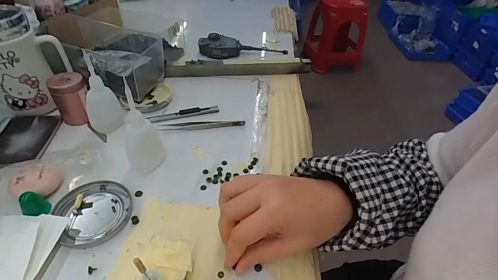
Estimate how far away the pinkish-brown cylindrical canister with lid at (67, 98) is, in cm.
40.4
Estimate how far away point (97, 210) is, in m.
0.303
